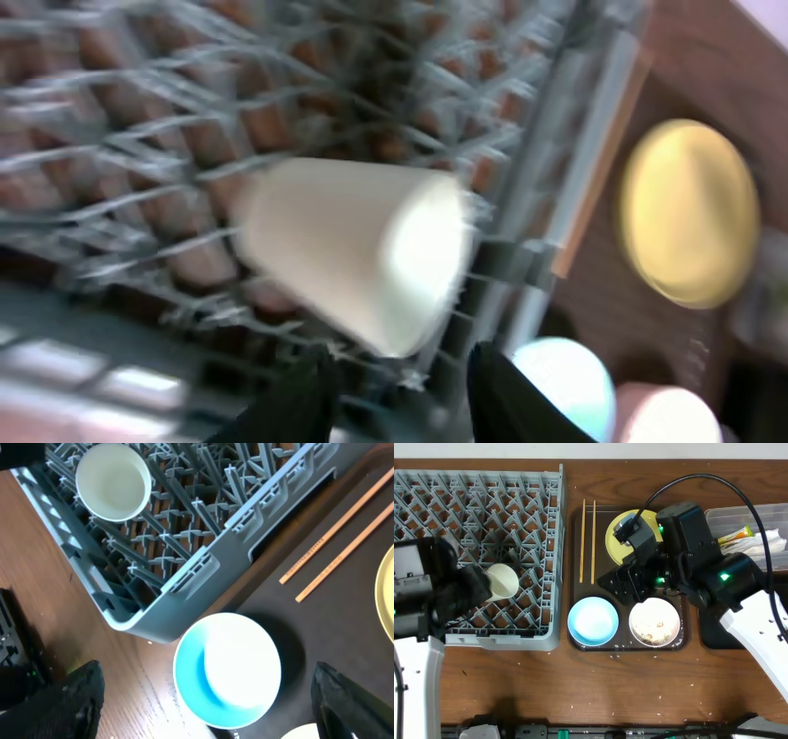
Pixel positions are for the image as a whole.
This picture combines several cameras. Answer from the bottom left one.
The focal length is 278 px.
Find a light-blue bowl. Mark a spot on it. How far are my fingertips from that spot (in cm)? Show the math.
Where the fingertips would meet: at (203, 685), depth ≈ 9.5 cm
Light-blue bowl: at (227, 666), depth ≈ 33.8 cm
Ahead = object depth - fingertip depth = 33.8 - 9.5 = 24.3 cm
Right of the fingertips ≈ 3.0 cm
Down from the fingertips ≈ 6.6 cm
Straight-line distance = sqrt(ahead^2 + right^2 + down^2) = sqrt(24.3^2 + 3.0^2 + 6.6^2) = 25.4 cm
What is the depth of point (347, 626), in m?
0.31
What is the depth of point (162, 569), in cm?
41.1
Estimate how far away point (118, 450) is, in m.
0.26
